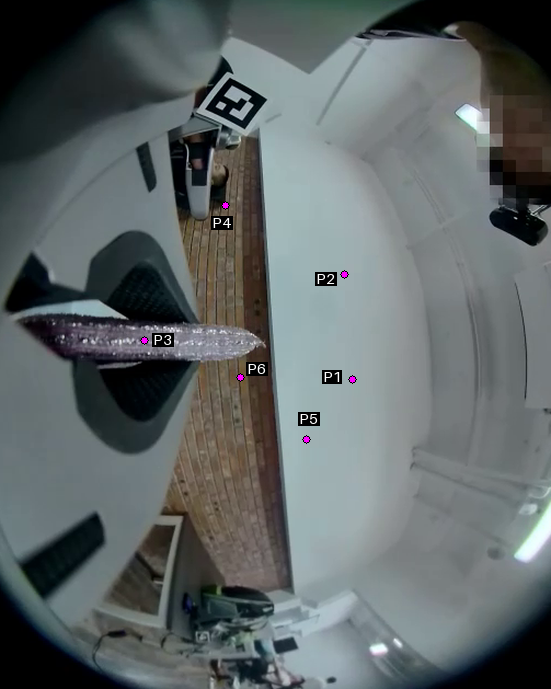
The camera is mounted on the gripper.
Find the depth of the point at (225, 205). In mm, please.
It's roughly 1027 millimetres from the lens.
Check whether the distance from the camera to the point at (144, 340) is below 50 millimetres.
no
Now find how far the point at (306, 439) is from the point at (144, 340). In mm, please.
The distance is about 1026 millimetres.
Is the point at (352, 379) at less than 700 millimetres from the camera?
no
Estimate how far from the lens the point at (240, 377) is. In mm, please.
959 millimetres.
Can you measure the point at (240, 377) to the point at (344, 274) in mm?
roughly 991 millimetres
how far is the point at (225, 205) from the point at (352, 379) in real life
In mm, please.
Around 1573 millimetres.
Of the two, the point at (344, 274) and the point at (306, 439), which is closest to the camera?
The point at (306, 439), I think.
